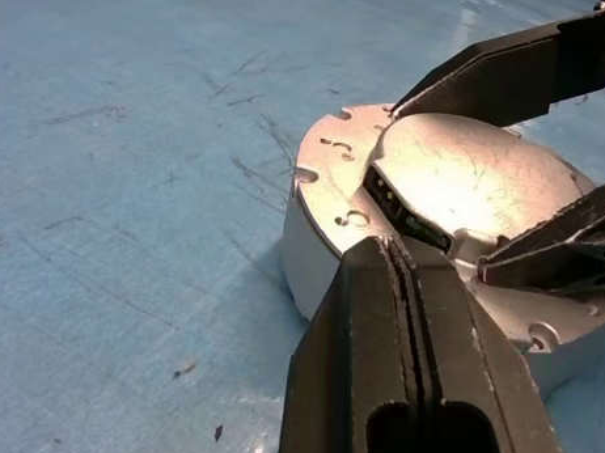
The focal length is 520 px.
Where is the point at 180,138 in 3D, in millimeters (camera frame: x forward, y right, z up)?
(195, -45, 33)

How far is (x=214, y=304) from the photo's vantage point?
0.446 feet

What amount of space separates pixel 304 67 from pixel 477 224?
187 millimetres

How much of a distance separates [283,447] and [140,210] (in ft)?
0.374

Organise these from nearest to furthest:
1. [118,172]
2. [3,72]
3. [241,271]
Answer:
1. [241,271]
2. [118,172]
3. [3,72]

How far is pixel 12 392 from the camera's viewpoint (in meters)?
0.109

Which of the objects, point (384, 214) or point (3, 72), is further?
point (3, 72)

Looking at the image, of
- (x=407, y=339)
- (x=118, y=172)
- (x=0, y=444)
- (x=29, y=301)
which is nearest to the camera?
(x=407, y=339)

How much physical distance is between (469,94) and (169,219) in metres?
0.095

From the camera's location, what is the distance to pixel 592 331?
10.4 centimetres

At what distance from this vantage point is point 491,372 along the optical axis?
63 millimetres

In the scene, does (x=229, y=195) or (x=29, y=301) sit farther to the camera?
(x=229, y=195)

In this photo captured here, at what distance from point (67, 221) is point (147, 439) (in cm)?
7.1

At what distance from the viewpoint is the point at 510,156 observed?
0.133m

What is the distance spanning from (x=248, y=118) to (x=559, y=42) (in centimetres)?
12.3

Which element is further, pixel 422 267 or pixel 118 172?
pixel 118 172

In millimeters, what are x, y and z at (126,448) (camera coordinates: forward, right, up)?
(104, -34, -43)

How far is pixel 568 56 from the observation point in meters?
0.143

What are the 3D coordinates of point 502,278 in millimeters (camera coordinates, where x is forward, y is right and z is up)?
(105, 41, -11)

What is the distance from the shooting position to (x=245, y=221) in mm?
164

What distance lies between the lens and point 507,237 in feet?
0.356

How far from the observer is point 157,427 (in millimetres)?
108

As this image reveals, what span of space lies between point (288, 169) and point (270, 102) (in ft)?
0.176
